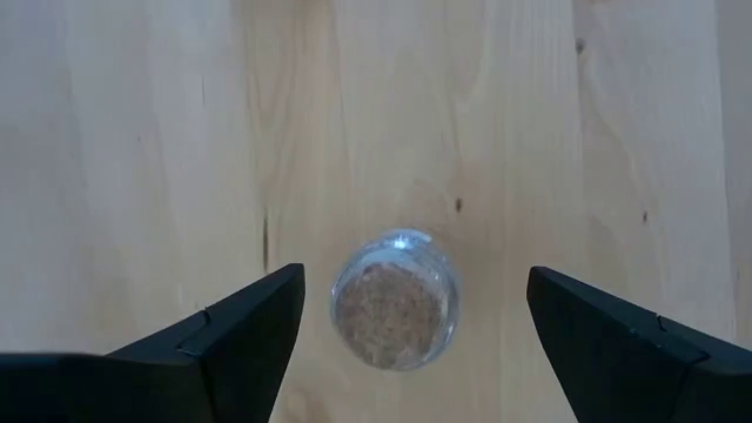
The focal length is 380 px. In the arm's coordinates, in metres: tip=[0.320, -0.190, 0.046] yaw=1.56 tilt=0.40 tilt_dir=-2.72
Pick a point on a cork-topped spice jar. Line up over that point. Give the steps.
Cork-topped spice jar: pixel (394, 299)
Where the gripper would land: (414, 281)
Gap right in the picture ≈ -0.005 m
Gap up in the picture ≈ -0.004 m
Picture right, in the arm's axes = (cos(yaw), sin(yaw)) = (cos(1.56), sin(1.56)) = (0.011, 1.000)
Picture up, in the arm's axes = (-sin(yaw), cos(yaw)) = (-1.000, 0.011)
Move = gap right × picture right + gap up × picture up = -0.005 × (0.011, 1.000) + (-0.004) × (-1.000, 0.011) = (0.004, -0.005) m
Target = tip + move = (0.320, -0.190) + (0.004, -0.005) = (0.324, -0.195) m
Distance to move = √(0.004² + (-0.005)²) = 0.006 m
Already lined up (within 0.02 m)? 0.006 < 0.02, so yes
